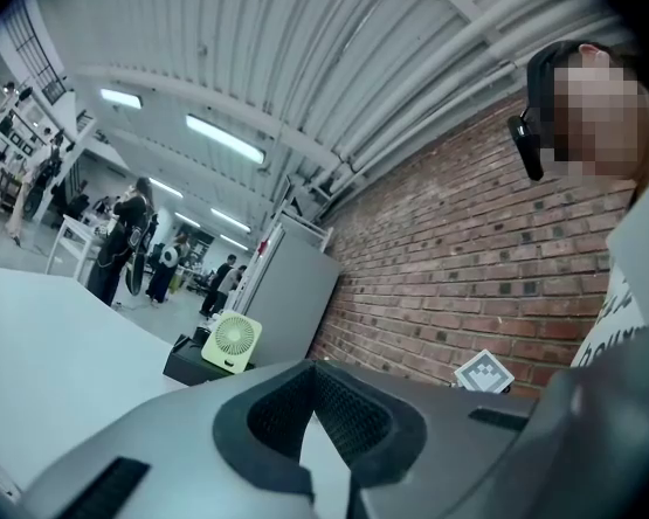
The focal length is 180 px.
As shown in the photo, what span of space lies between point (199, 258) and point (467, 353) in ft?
15.828

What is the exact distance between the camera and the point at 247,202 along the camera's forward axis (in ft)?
12.263

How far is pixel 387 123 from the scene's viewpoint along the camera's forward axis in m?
1.485

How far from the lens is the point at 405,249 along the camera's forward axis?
0.928m

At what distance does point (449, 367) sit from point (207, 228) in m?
4.944

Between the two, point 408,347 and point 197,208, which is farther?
point 197,208

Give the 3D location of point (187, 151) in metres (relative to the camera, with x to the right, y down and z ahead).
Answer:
(-2.663, -2.229, 2.679)

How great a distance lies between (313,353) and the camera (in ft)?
3.784

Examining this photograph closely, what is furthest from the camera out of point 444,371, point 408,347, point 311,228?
point 311,228

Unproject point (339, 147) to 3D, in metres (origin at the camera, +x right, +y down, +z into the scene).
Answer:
(0.194, -1.339, 1.952)

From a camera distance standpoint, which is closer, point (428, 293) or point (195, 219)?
point (428, 293)

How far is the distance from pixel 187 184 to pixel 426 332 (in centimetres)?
545.3

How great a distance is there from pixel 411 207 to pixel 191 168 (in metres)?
4.175

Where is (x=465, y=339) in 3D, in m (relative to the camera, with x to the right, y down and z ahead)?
(0.461, 0.247, 0.456)

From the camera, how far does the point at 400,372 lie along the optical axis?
0.583 m

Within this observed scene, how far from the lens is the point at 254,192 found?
3429 mm

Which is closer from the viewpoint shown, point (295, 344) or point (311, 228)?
point (295, 344)

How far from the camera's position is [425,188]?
1.005 metres

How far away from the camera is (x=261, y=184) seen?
3.127 m

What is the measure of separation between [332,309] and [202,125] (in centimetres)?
253.8

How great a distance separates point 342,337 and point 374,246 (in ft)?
2.116

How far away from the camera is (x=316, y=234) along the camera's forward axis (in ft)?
6.192

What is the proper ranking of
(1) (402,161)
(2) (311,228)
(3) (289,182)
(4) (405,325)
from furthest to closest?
(3) (289,182) → (2) (311,228) → (1) (402,161) → (4) (405,325)
